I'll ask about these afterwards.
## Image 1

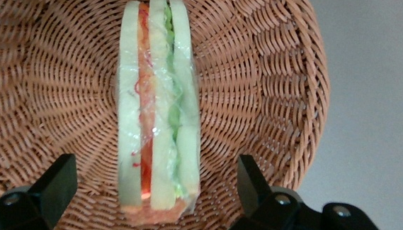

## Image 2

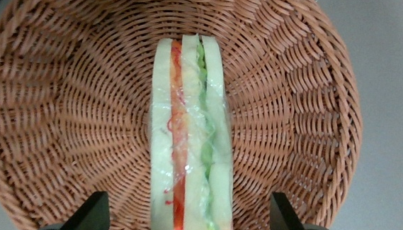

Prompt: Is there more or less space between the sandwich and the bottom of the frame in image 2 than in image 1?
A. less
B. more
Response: A

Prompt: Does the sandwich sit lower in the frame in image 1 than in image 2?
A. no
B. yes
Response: A

